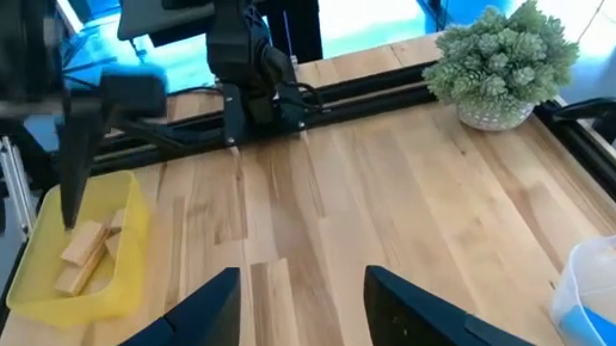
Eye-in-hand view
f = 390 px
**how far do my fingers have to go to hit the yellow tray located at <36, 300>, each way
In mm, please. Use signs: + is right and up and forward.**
-276, -187, 279

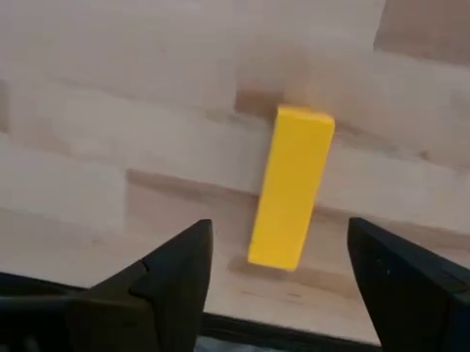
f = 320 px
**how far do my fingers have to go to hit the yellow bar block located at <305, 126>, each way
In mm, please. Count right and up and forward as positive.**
14, 25, 56

